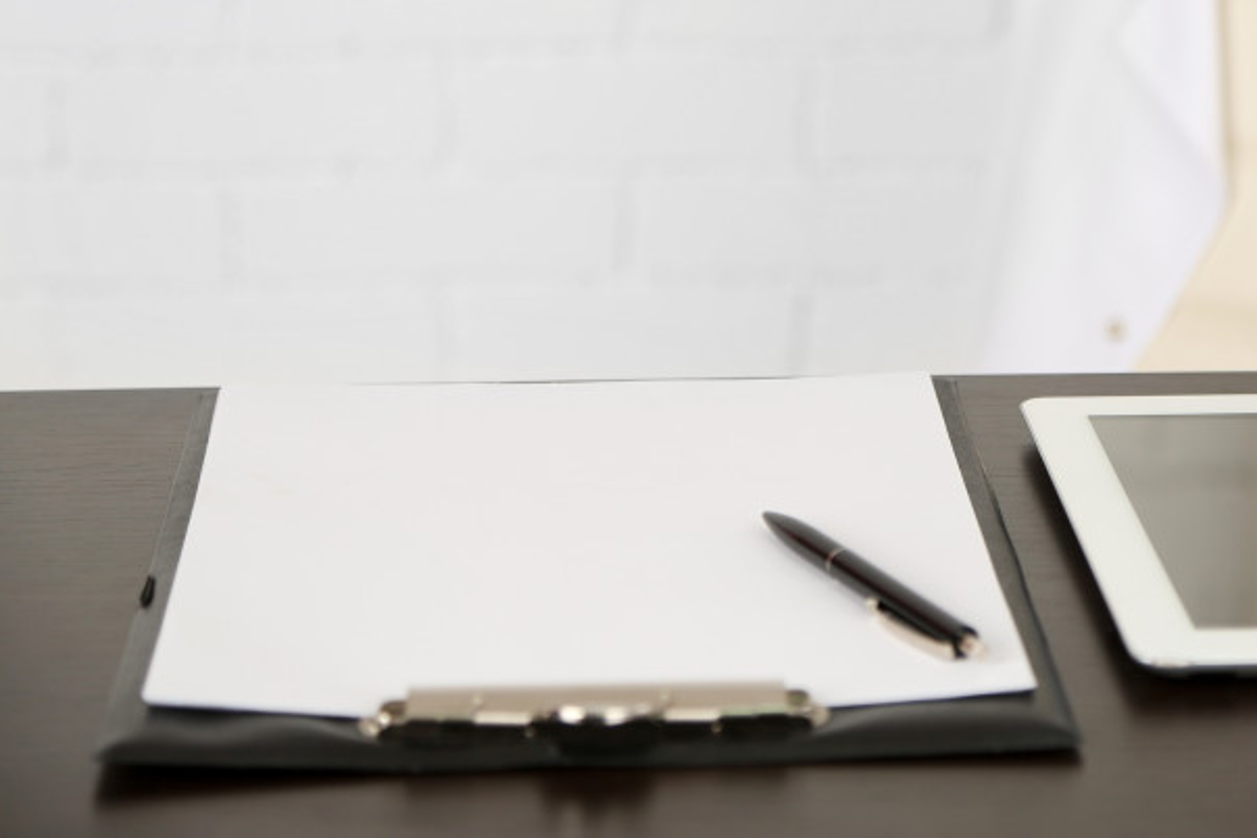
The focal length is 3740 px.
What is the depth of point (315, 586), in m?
0.95
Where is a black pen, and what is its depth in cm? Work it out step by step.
Position in the image: (878, 586)
Edge pixels: (766, 513), (976, 653)
Size in the image = √((976 − 766)² + (653 − 513)²) = 252 px
Actual size ≈ 6.4 cm
Distance = focal length × actual size ÷ size in the image = 3740 × 6.4 ÷ 252 = 95.0 cm
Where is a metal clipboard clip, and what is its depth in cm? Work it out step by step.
Position in the image: (597, 716)
Edge pixels: (357, 724), (826, 711)
Size in the image = √((826 − 357)² + (724 − 711)²) = 469 px
Actual size ≈ 11.1 cm
Distance = focal length × actual size ÷ size in the image = 3740 × 11.1 ÷ 469 = 88.5 cm
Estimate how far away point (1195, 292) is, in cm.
173.4
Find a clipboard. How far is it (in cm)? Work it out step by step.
Position in the image: (584, 713)
Edge pixels: (105, 713), (1062, 686)
Size in the image = √((1062 − 105)² + (713 − 686)²) = 957 px
Actual size ≈ 22.5 cm
Distance = focal length × actual size ÷ size in the image = 3740 × 22.5 ÷ 957 = 87.9 cm
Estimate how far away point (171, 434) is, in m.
1.07
